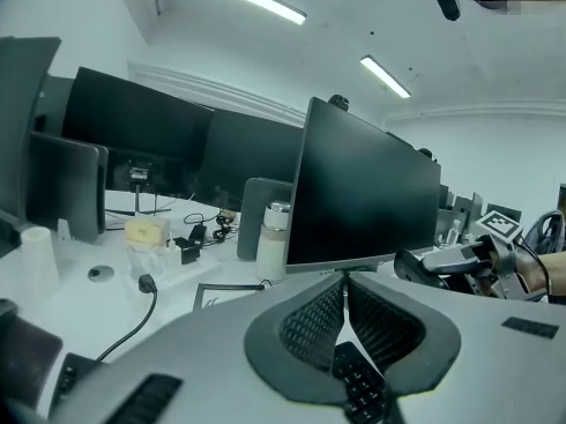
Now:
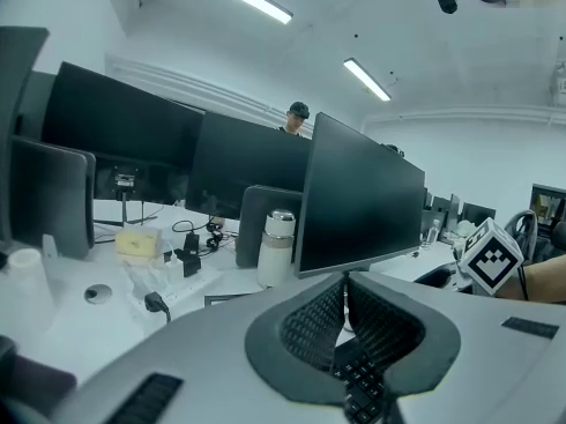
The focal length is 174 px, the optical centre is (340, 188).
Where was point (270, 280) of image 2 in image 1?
[268, 273]
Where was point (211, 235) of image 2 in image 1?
[220, 227]
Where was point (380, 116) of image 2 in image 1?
[400, 113]
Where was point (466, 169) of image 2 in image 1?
[489, 167]
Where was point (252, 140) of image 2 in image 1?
[260, 134]
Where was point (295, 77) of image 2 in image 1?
[312, 77]
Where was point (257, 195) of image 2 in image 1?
[258, 187]
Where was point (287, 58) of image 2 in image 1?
[304, 58]
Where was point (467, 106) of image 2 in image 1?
[489, 102]
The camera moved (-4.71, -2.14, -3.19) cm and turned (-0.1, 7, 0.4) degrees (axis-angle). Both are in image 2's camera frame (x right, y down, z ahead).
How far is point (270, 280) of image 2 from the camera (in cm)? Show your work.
Same point in image 1: (268, 273)
Lens distortion: too large to triangulate
Depth ≈ 39.9 cm
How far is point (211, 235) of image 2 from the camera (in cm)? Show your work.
Same point in image 1: (220, 227)
Lens distortion: too large to triangulate
Depth ≈ 58.1 cm
